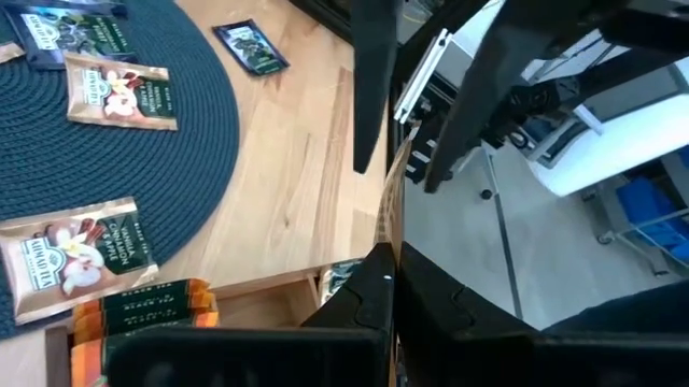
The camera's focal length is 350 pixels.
(1) Quick one: lateral offset from the jaws to the label near (44,257)? Measure in mm. Answer in a sentence.
Solution: Seen from the wrist camera, the label near (44,257) is offset from the fingertips by 203 millimetres to the left.
(2) What is the remaining forward travel for the fingers to reach the label near (44,257)? Measure in mm. Answer in a sentence.
Solution: The remaining forward travel before the fingers are even with the label near (44,257) is 96 millimetres.
(3) What vertical jog, in the gripper's frame, puts the fingertips in line with the label near (44,257)? Measure in mm. Answer in a sentence.
Solution: To line the gripper up with the label near (44,257) in its own frame, it must move 56 millimetres down.
